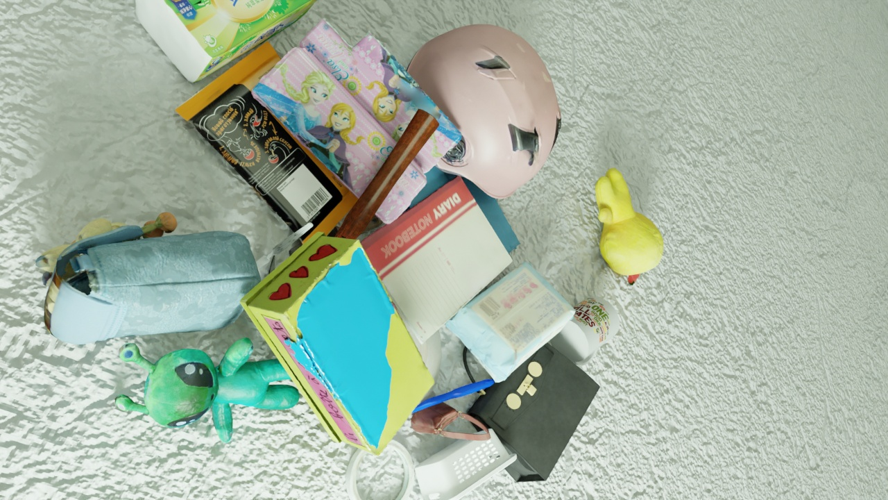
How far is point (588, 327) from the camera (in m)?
0.988
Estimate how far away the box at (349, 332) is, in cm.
68.7
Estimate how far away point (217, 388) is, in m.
0.631
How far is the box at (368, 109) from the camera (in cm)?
78.1
